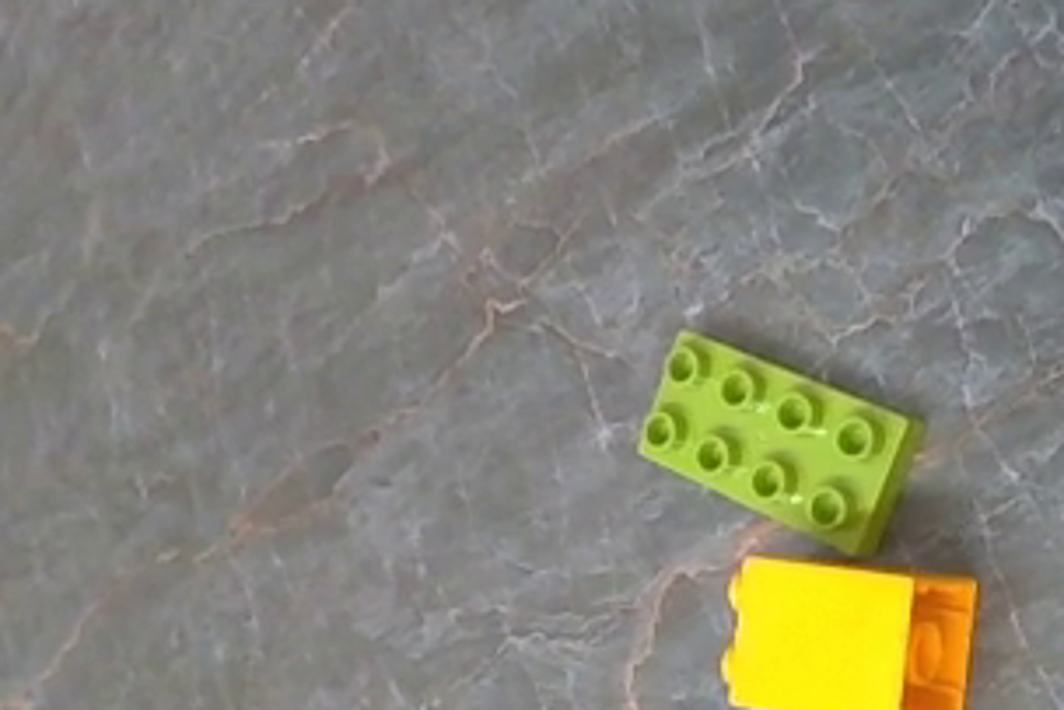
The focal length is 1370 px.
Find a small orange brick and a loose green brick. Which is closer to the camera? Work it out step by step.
Small orange brick: pixel (848, 652), depth ≈ 26.9 cm
Loose green brick: pixel (782, 431), depth ≈ 30.1 cm
Comparison: 26.9 < 30.1
Closer to the camera: small orange brick
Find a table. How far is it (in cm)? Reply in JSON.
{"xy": [288, 253], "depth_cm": 43.3}
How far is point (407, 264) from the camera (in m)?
0.397
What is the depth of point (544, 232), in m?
0.363
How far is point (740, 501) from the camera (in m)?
0.311
